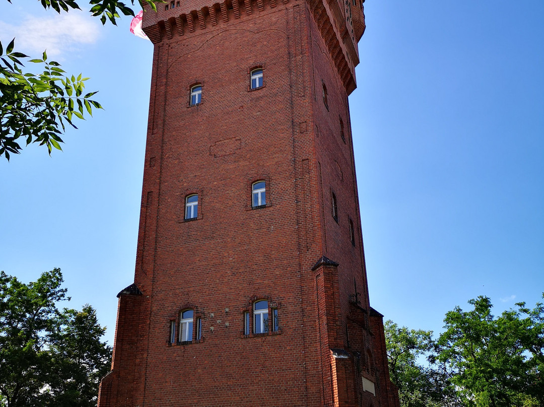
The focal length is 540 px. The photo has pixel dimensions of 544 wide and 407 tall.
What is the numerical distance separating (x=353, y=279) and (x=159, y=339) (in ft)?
25.0

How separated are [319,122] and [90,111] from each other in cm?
1341

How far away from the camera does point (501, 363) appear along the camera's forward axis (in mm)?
27344

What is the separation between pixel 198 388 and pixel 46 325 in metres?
16.9

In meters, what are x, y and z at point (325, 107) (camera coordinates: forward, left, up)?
(22.23, -2.20, 3.98)

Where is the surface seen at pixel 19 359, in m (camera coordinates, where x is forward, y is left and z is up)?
(26.59, 12.50, -7.75)

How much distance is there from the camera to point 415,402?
37.3m

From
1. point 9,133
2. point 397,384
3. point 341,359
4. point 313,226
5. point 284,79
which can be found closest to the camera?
point 9,133

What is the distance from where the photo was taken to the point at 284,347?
16422 mm

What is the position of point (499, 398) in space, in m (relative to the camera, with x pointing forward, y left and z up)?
(27.52, -11.67, -10.01)

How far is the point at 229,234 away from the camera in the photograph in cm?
1881

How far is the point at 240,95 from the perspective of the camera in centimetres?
2139

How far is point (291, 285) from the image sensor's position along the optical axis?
56.4 ft

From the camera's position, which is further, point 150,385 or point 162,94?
point 162,94

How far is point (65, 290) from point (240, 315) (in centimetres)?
1820

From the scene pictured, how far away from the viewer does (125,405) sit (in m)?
17.4

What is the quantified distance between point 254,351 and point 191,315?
110 inches

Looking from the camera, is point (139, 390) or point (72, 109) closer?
point (72, 109)

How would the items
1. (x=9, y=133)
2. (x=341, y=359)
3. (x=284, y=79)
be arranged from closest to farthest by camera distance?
(x=9, y=133)
(x=341, y=359)
(x=284, y=79)

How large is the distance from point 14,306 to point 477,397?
25325 mm

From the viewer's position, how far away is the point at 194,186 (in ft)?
66.7

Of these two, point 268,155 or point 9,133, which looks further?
point 268,155

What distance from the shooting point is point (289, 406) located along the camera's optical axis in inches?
614
